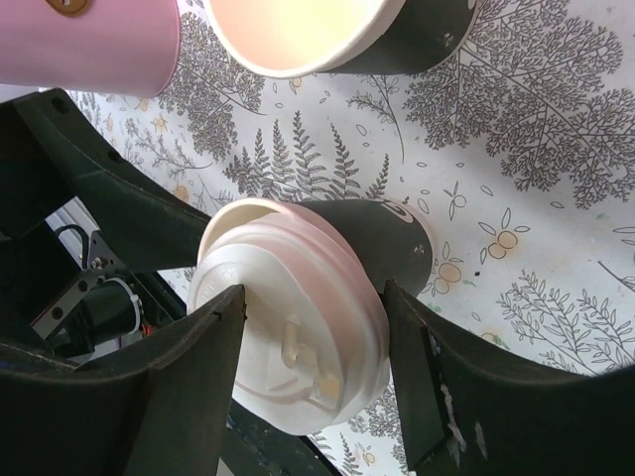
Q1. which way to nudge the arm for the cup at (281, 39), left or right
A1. Confirmed: left.

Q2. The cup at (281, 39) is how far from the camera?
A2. Estimated at 14.3 cm.

